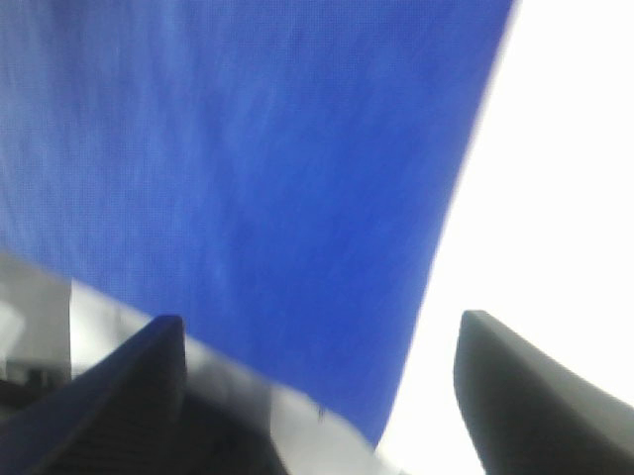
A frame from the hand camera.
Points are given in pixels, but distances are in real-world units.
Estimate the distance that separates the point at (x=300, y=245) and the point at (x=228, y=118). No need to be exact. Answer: 0.07 metres.
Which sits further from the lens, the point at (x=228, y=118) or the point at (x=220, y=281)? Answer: The point at (x=220, y=281).
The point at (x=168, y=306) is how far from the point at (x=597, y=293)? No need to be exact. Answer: 0.23 metres.
